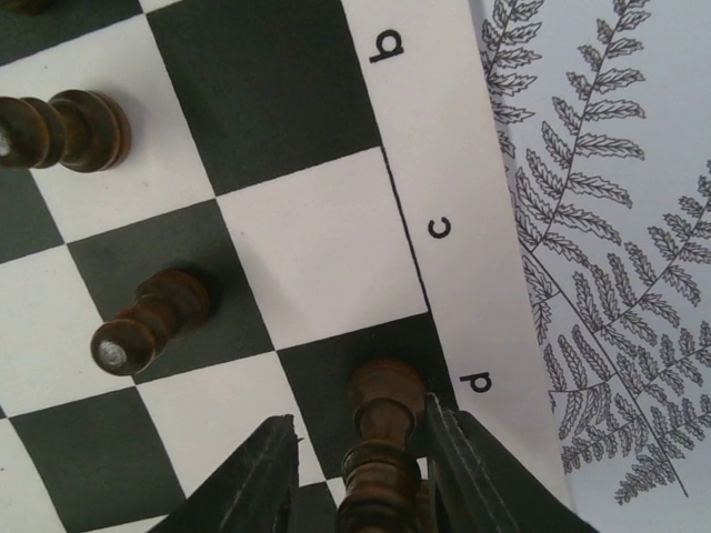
(1) Find the distance between point [474, 118] and the camera.
Solution: 3.7 inches.
(2) how far point [600, 404] from point [270, 292]
Solution: 3.2 inches.
(3) How far away from the viewer does point [488, 98] sit?
Solution: 3.6 inches.
